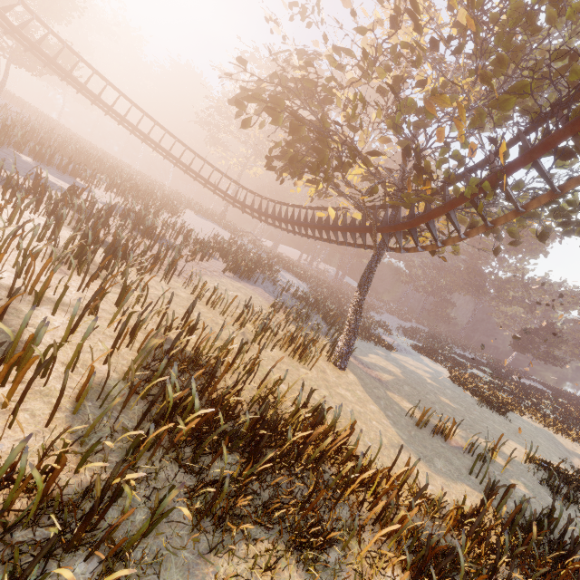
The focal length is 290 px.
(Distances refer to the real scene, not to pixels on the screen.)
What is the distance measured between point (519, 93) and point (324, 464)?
34.7 feet

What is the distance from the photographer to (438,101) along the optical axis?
7594 mm

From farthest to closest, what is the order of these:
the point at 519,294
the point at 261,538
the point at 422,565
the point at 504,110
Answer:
1. the point at 519,294
2. the point at 504,110
3. the point at 422,565
4. the point at 261,538

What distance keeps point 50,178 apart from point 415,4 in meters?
17.1

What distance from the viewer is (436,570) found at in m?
5.28

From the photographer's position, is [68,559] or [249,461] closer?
[68,559]

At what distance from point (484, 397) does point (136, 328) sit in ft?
76.7

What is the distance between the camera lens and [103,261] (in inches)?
320

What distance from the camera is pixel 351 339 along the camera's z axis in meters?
14.4

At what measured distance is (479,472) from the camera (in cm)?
1035

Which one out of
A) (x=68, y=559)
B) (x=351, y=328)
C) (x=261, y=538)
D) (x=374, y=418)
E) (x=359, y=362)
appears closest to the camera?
(x=68, y=559)

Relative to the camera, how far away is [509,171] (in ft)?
27.7

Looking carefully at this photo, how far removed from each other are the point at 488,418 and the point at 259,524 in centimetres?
1853

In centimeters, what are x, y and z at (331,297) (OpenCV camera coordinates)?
(586, 109, 4119)

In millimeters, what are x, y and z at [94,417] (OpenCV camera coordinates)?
(-3178, 2072, 4719)

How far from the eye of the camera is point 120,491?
3812 mm

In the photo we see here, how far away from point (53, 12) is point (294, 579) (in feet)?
130

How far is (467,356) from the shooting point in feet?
143

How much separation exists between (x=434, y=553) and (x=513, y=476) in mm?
8853

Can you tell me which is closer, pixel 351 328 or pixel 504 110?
pixel 504 110

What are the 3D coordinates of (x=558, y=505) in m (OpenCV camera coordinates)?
(9.83, 7.87, 10.61)

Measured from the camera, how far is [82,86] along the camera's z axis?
768 inches

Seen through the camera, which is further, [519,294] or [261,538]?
[519,294]
